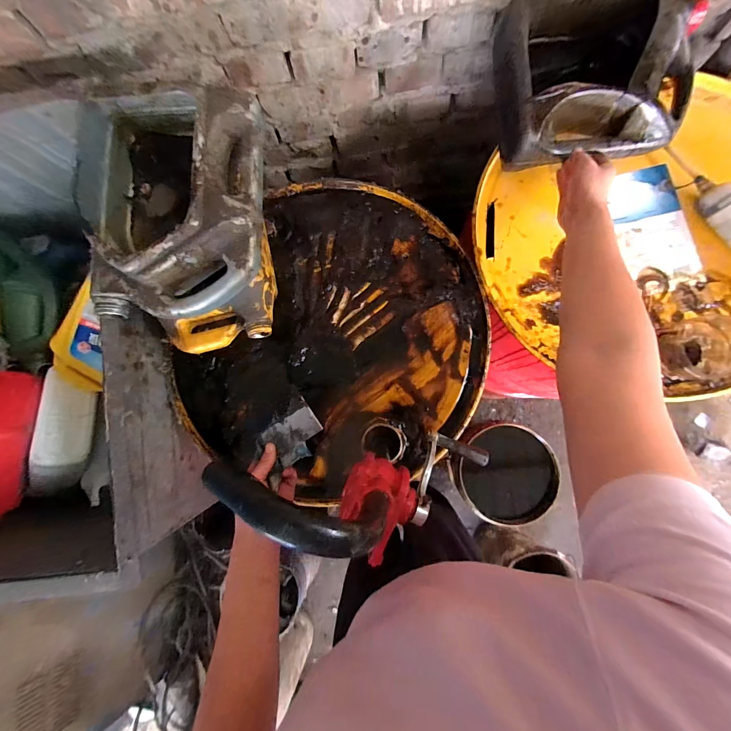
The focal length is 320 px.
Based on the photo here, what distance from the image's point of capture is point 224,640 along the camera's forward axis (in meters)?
0.346

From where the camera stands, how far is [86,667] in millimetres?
1005

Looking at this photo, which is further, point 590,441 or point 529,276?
point 529,276

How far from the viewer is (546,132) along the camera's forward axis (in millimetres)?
483

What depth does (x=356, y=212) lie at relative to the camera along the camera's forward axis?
585 millimetres

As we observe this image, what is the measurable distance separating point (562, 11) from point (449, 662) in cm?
85.6

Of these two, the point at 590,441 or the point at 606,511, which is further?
the point at 590,441

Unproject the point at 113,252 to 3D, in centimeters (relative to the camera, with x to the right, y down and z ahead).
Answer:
(-31.0, -14.0, 39.4)

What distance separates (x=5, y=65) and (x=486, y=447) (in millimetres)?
1203

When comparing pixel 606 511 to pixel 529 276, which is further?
pixel 529 276

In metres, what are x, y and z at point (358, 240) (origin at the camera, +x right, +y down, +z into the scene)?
(-0.012, -0.226, 0.580)

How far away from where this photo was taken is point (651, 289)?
0.538 metres

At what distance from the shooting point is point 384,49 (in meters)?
0.555

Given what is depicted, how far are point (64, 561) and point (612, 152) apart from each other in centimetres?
165.4

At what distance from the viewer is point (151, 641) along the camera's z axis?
1.184m

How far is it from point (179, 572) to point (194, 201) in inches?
59.24

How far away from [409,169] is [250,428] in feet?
2.457

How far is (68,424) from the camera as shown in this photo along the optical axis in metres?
0.653

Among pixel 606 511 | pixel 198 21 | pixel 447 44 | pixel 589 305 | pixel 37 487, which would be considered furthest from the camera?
pixel 37 487

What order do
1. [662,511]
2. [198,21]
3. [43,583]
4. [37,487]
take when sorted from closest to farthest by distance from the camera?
[662,511] → [198,21] → [37,487] → [43,583]

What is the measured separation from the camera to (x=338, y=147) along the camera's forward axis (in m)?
0.740

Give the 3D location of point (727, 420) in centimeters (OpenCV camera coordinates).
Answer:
(141.6, 21.3, 125.2)

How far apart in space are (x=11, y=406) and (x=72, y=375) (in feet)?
0.369
